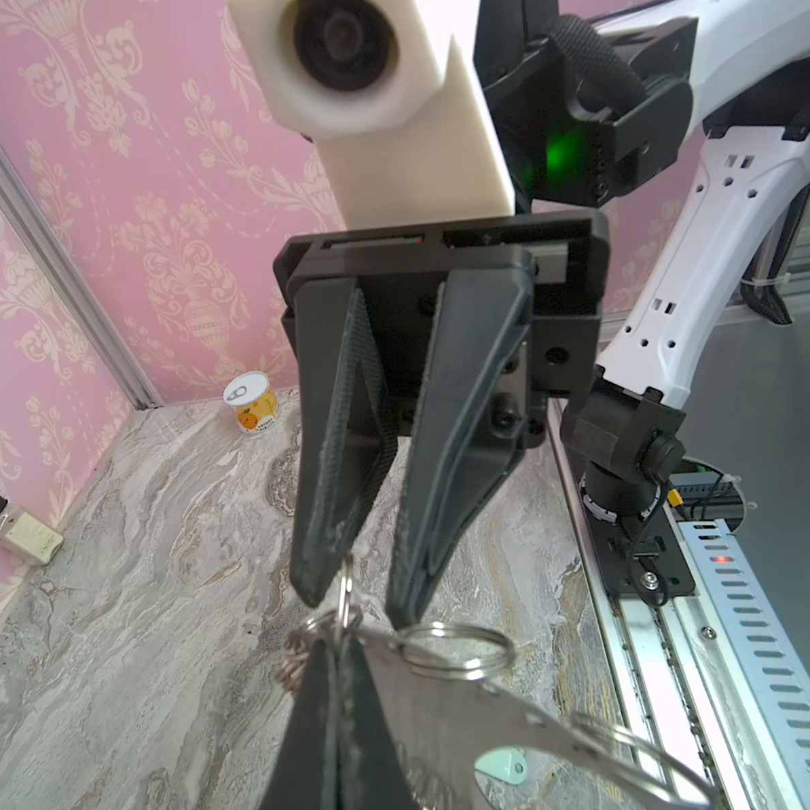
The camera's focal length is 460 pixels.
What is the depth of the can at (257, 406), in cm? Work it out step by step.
Physical span ≈ 8.7 cm
Opposite edges: (238, 377), (270, 426)
Apparent span = √((270 − 238)² + (426 − 377)²) = 59 px
Distance = focal length × physical span / apparent span = 460 × 8.7 / 59 = 67.8 cm
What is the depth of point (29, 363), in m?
0.710
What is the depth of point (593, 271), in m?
0.128
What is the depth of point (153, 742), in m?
0.440
